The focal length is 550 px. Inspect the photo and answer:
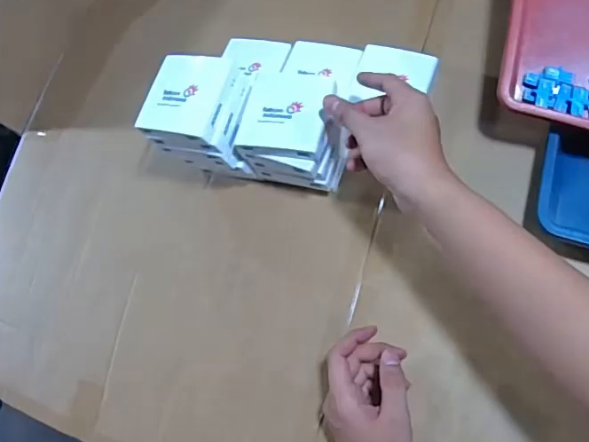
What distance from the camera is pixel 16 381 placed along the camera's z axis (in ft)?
2.15

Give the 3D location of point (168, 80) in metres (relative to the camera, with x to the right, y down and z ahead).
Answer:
(-0.129, -0.145, 0.536)

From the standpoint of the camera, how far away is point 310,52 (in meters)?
0.63

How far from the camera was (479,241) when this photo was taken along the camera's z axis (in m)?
0.38

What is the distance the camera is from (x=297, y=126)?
526 mm

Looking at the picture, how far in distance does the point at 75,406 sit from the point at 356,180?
436 mm

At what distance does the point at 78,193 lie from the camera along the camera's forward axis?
2.322 ft

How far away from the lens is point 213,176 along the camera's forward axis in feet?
2.15

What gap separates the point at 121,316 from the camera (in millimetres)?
631

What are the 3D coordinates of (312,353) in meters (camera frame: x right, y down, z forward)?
(0.018, 0.136, 0.552)

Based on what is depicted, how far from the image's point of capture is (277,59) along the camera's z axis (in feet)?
2.09

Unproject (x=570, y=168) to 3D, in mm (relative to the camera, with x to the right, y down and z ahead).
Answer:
(292, -64, 534)

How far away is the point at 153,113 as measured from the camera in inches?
20.88
